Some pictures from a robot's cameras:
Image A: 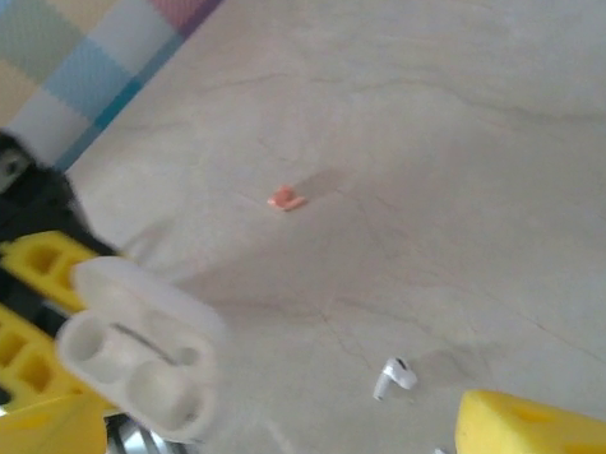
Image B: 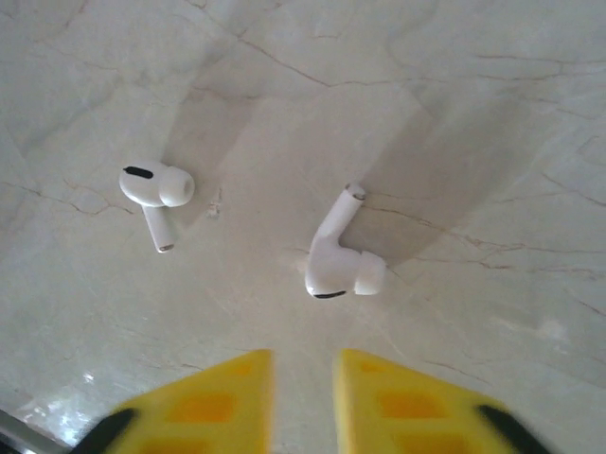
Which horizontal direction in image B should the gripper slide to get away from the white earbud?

Right.

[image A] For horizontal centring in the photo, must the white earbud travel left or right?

Left.

